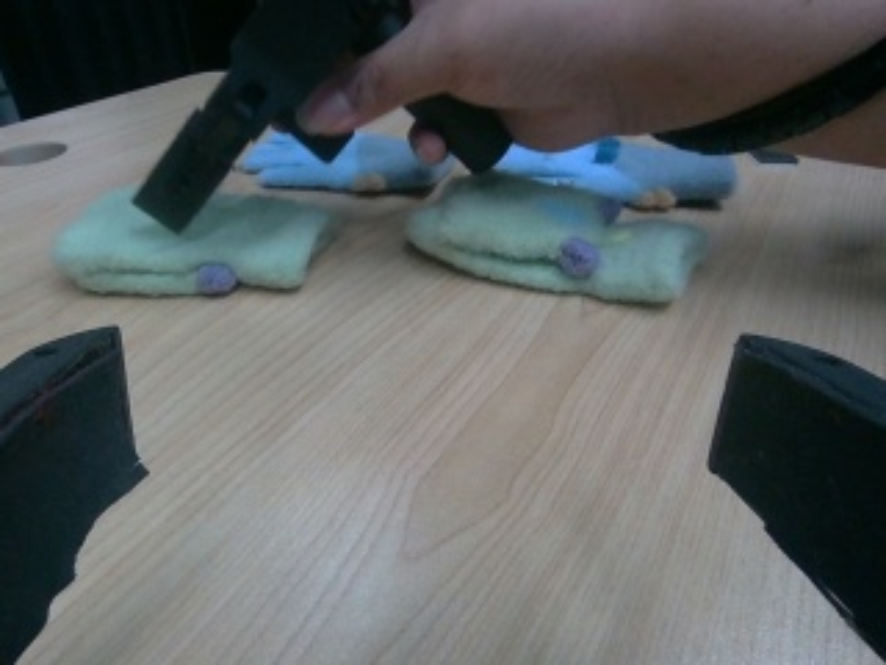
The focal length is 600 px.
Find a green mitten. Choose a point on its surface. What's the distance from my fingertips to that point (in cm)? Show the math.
Where the fingertips would meet: at (416, 372), depth ≈ 11.4 cm
Green mitten: at (521, 231), depth ≈ 24.4 cm
Forward = object depth − fingertip depth = 24.4 − 11.4 = 13.0 cm
Right of the fingertips ≈ 5.4 cm
Down from the fingertips ≈ -4.9 cm
Straight-line distance = √(forward² + right² + down²) = √(13.0² + 5.4² + (-4.9)²) = 14.9 cm
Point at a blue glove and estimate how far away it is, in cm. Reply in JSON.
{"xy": [375, 167], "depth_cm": 33.5}
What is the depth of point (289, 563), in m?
0.147
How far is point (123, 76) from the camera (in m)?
1.332
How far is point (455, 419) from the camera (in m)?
0.187
